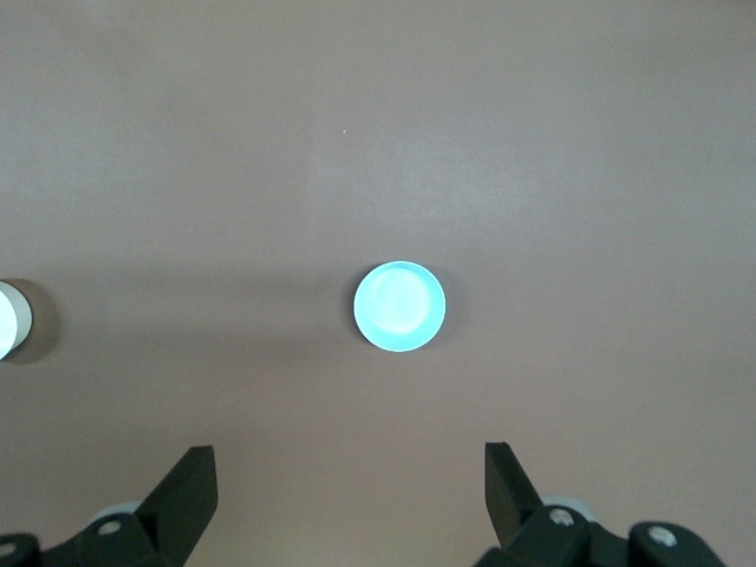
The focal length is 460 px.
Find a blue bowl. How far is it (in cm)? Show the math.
Position in the image: (399, 301)
Opposite edges: (354, 306), (444, 306)
Apparent span = 444 − 354 = 90 px
Actual span ≈ 12.1 cm
Depth = focal length × actual span / apparent span = 460 × 12.1 / 90 = 61.8 cm
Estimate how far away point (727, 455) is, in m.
0.68
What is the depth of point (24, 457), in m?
0.65
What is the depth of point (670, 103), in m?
0.62
